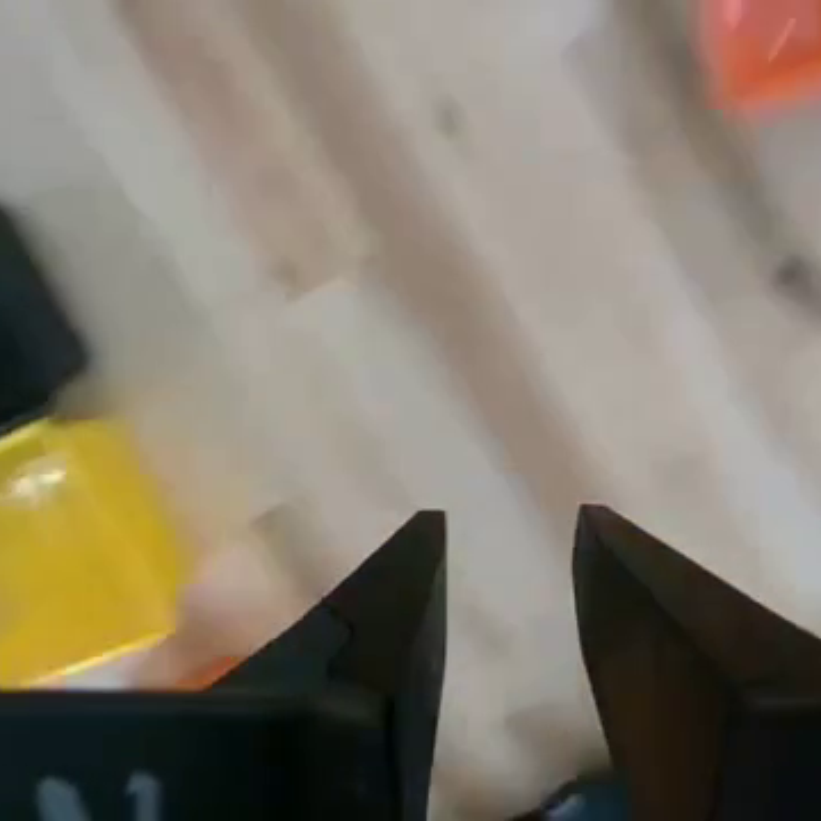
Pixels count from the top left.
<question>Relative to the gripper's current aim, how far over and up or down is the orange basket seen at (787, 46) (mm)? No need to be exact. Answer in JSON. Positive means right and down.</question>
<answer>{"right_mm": 112, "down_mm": -88}</answer>
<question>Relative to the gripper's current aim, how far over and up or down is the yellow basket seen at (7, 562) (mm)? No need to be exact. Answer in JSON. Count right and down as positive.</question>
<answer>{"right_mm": -256, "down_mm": 165}</answer>
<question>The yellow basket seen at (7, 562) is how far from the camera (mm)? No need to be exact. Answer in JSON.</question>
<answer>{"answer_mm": 411}</answer>
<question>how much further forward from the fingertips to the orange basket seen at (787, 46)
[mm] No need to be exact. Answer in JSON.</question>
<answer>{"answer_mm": 194}</answer>
